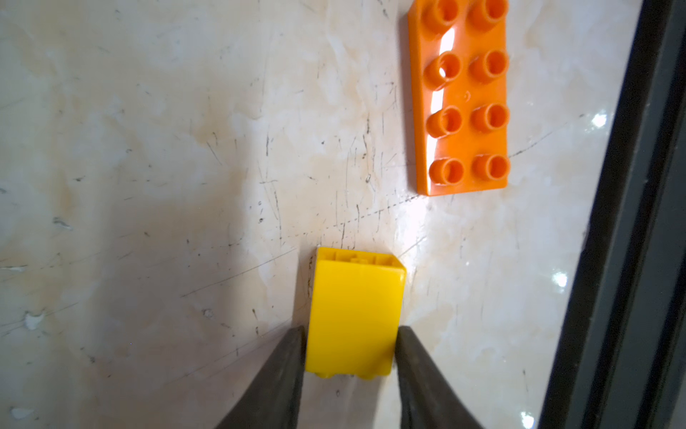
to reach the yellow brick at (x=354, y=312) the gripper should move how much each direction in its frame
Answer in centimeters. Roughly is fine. 0 cm to the right; 2 cm up; 0 cm back
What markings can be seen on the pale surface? Thin dark scratches and crack-like lines
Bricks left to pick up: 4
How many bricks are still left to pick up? There are 4 bricks left to pick up.
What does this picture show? A yellow block sits between two dark gripper fingers on a pale, scratched surface, with an orange studded brick nearby and a dark edge on the right.
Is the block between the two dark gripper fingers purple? No, it's yellow.
